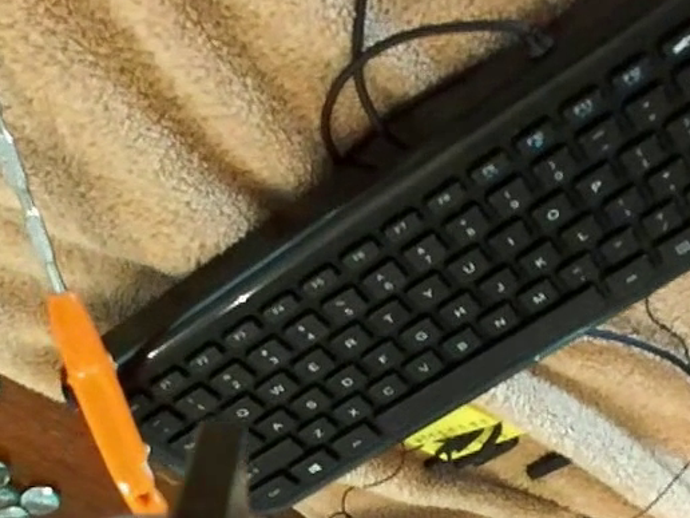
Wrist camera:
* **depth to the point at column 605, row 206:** 15.1 inches
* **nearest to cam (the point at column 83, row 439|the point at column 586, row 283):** The point at column 586, row 283
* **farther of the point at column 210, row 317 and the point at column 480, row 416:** The point at column 480, row 416
